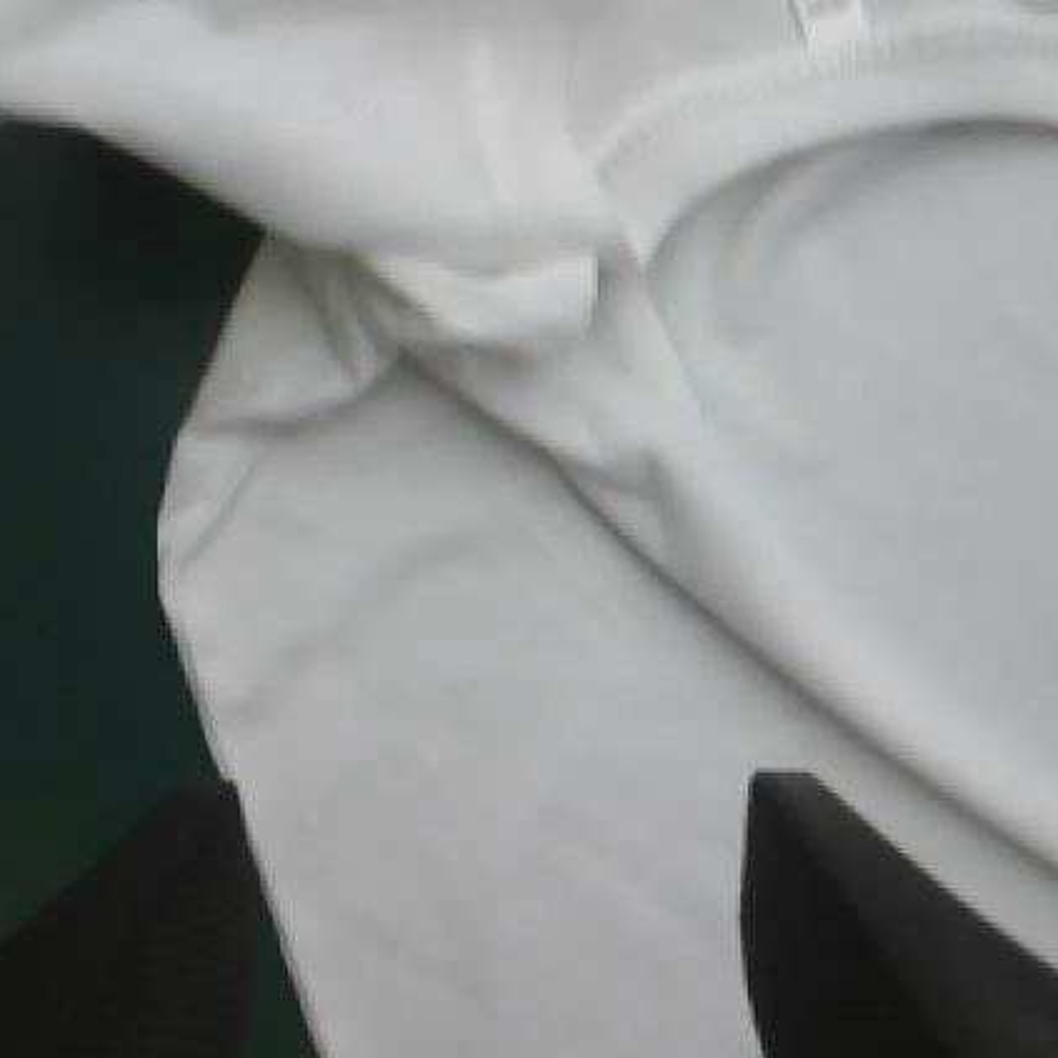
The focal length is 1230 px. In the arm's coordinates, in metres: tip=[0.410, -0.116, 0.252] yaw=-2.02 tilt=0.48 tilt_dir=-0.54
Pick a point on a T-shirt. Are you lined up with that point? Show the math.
T-shirt: pixel (724, 388)
Spot straight below the gripper: (462, 757)
Gap right in the image ≈ 0.064 m
Gap up in the image ≈ 0.085 m
Image right, in the arm's axes = (cos(yaw), sin(yaw)) = (cos(-2.02), sin(-2.02)) = (-0.434, -0.901)
Image up, in the arm's axes = (-sin(yaw), cos(yaw)) = (0.901, -0.434)
Move = gap right * image right + gap up * image up = 0.064 * (-0.434, -0.901) + 0.085 * (0.901, -0.434) = (0.049, -0.095) m
New position = tip + move = (0.410, -0.116) + (0.049, -0.095) = (0.459, -0.211) m
Distance to move = sqrt(0.049^2 + (-0.095)^2) = 0.107 m
Lined up (within 0.02 m)? 0.107 >= 0.02, so no
